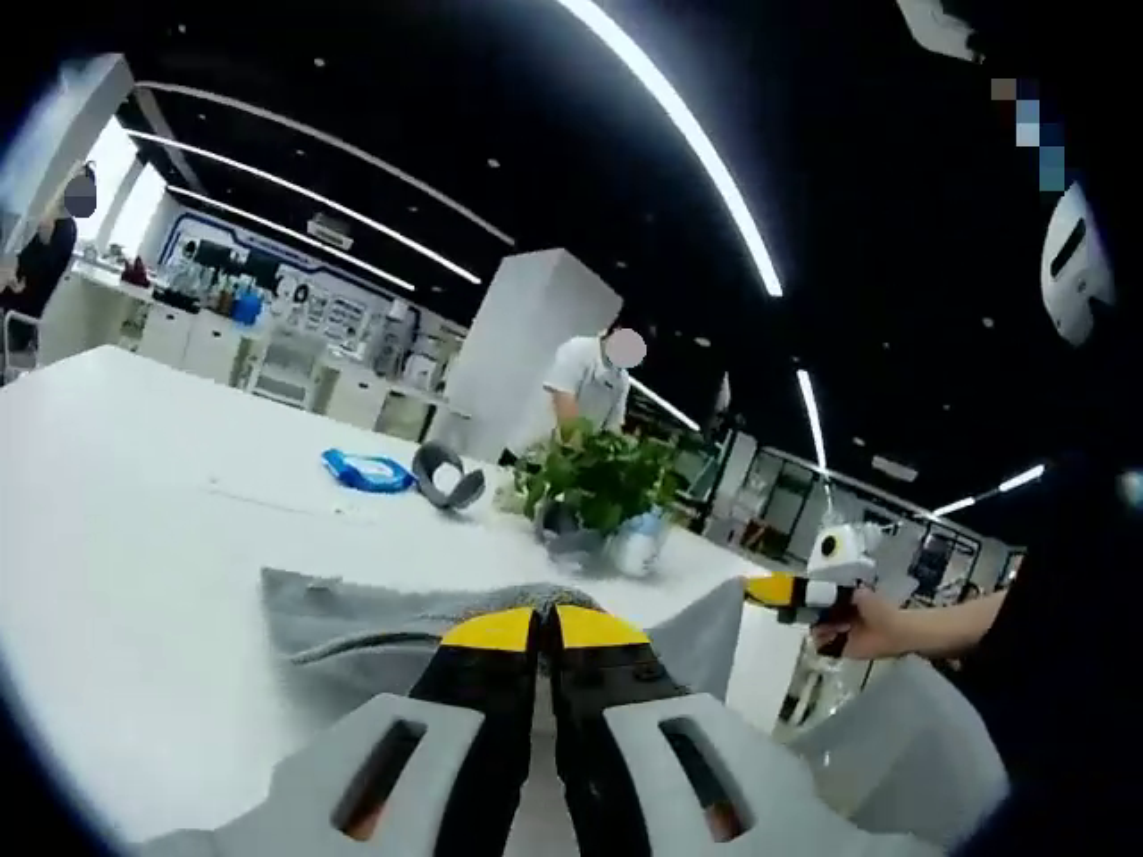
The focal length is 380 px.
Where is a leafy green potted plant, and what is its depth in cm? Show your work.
Pixel: (590, 481)
Edge pixels: (533, 516), (655, 439)
Size in the image = √((655 - 533)² + (516 - 439)²) = 144 px
Real size ≈ 32.4 cm
Distance from the camera = focal length × real size / size in the image = 380 × 32.4 / 144 = 85.5 cm
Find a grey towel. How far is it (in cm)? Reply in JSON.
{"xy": [315, 620], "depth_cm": 24.8}
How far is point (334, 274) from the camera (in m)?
5.207
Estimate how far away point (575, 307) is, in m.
3.720
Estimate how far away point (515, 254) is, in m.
4.177
